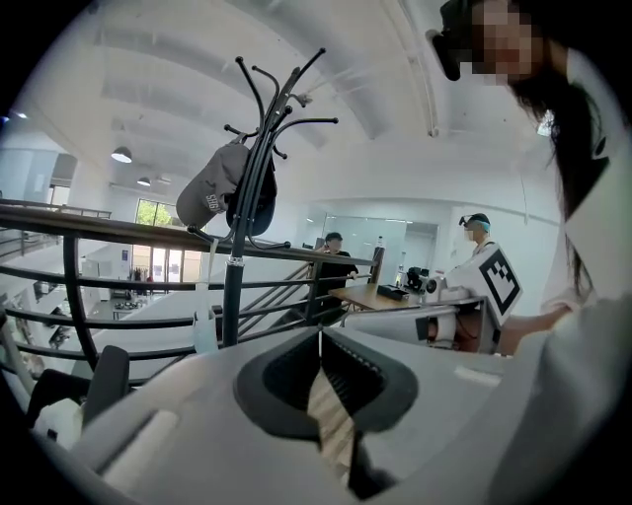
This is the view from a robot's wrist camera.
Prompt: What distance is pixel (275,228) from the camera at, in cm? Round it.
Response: Approximately 448 cm.

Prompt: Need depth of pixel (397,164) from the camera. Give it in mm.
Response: Approximately 2248 mm.

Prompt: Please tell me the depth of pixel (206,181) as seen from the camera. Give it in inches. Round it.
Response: Approximately 11 in.

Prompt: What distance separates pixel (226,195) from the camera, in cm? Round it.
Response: Approximately 33 cm.

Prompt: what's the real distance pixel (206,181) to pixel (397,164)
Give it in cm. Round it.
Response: Approximately 294 cm.

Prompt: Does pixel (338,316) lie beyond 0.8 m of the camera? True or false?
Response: True.

